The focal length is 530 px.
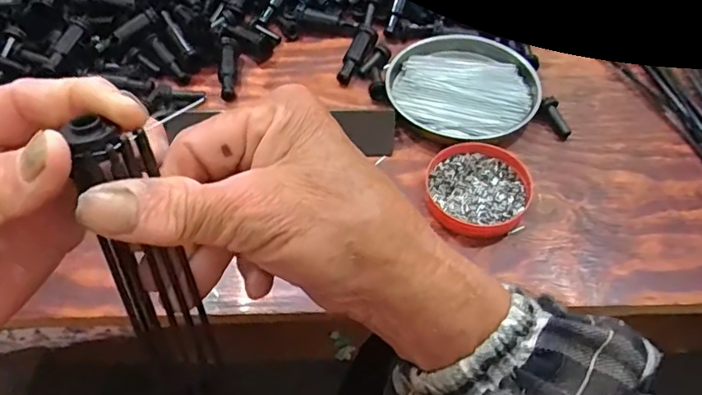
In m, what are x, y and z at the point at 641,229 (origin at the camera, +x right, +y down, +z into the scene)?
(0.222, 0.024, 0.408)

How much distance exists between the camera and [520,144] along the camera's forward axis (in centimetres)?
46.1

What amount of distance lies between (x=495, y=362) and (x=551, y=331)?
23 mm

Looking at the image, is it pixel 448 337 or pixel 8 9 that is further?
pixel 8 9

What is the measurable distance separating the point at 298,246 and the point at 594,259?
0.294 meters

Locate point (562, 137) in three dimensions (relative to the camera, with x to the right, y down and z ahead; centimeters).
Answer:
(18.4, -5.3, 46.4)

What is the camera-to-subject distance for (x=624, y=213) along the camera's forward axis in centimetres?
41.7

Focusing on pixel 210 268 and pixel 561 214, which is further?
pixel 561 214

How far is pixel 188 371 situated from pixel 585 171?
38.29 inches

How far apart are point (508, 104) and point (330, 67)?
17.4 centimetres

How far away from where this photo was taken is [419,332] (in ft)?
0.640

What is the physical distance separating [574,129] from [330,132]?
0.345 metres

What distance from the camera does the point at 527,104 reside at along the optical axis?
0.480 metres

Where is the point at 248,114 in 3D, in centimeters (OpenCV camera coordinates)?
(-3.8, -3.0, 19.6)

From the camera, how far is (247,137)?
7.72 inches

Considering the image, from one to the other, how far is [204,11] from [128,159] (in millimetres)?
413

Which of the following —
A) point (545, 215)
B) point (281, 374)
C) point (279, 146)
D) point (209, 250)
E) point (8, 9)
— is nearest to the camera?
point (279, 146)

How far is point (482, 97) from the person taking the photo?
49.3 centimetres

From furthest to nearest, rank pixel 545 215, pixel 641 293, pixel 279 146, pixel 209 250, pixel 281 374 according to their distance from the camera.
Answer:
1. pixel 281 374
2. pixel 545 215
3. pixel 641 293
4. pixel 209 250
5. pixel 279 146

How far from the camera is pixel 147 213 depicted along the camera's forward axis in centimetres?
17.7

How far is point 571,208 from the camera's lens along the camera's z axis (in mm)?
418

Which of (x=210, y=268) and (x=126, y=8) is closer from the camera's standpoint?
(x=210, y=268)

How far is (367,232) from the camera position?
179 mm
